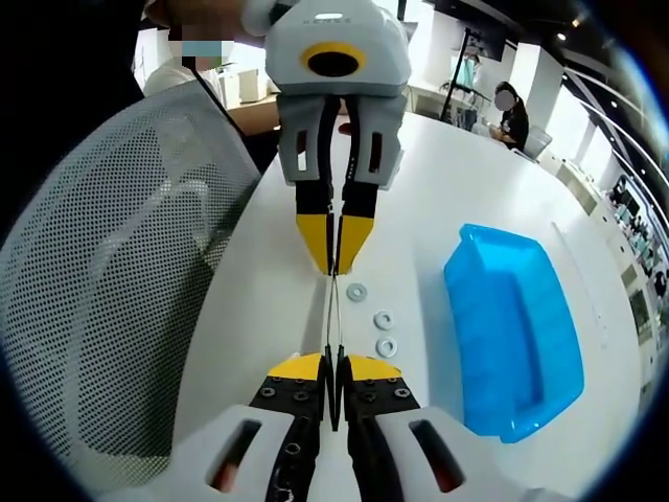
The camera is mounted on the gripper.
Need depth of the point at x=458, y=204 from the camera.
About 26.8 cm.
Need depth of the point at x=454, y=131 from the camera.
About 53.6 cm.
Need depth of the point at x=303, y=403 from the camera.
About 6.4 cm.
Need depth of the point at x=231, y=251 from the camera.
About 18.5 cm.
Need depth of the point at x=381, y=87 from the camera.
About 9.1 cm.
